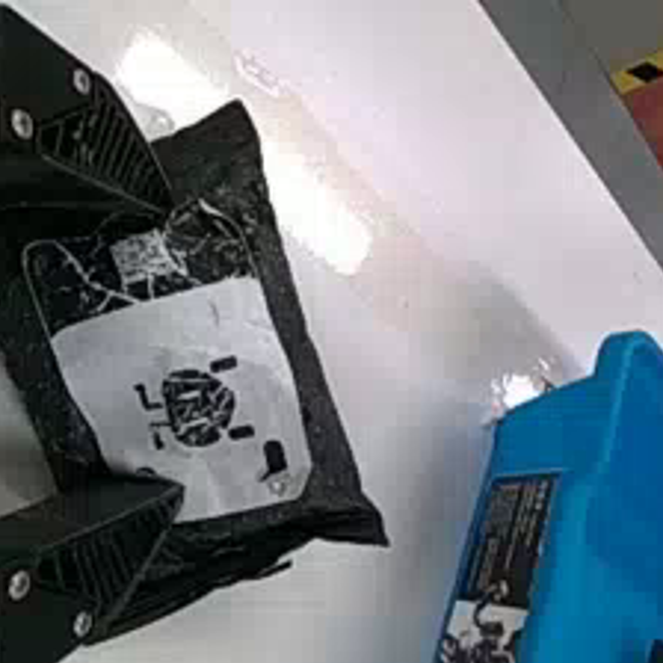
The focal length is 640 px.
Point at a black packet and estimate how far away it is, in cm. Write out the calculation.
Location: (143, 318)
Edge pixels: (32, 416), (304, 325)
Size in pixels = √((304 − 32)² + (416 − 325)²) = 287 px
Real size ≈ 7.7 cm
Depth = focal length × real size / size in pixels = 640 × 7.7 / 287 = 17.2 cm
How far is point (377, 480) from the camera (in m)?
0.26
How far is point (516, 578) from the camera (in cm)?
24.4
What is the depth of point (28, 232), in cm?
16.7
